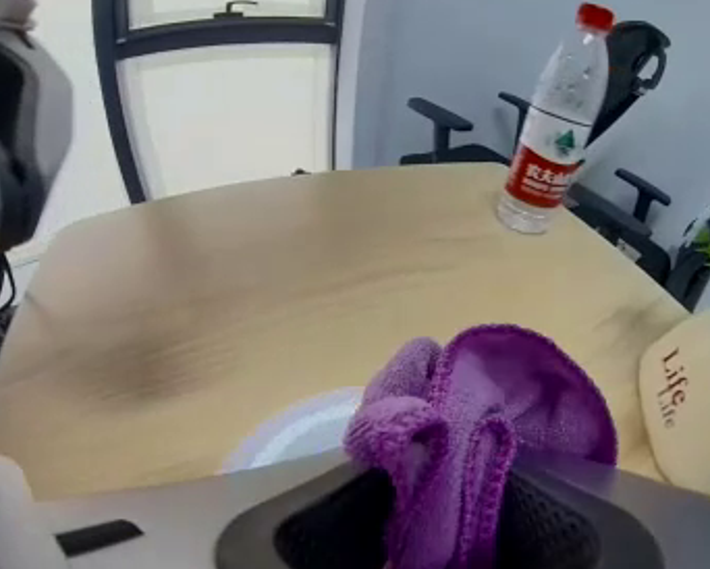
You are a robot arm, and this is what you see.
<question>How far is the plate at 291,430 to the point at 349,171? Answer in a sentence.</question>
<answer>They're about 0.324 metres apart.</answer>
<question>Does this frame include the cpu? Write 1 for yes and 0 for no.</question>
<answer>0</answer>
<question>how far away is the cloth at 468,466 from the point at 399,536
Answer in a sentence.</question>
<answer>It comes to 0.027 metres.</answer>
